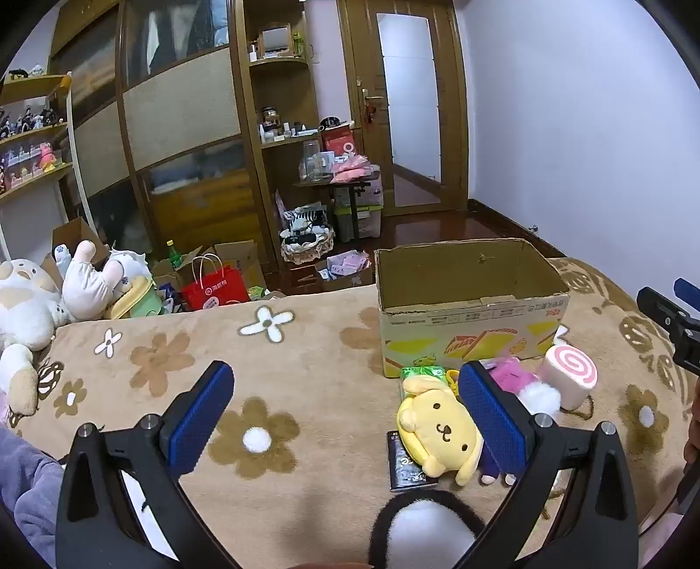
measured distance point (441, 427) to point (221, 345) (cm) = 35.5
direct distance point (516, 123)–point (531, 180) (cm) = 39.0
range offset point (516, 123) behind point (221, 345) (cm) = 82.7
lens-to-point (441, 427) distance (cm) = 19.5
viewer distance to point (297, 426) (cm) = 27.7
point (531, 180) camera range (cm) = 129.1
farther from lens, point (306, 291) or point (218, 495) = point (306, 291)
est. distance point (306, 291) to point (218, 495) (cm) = 109.4
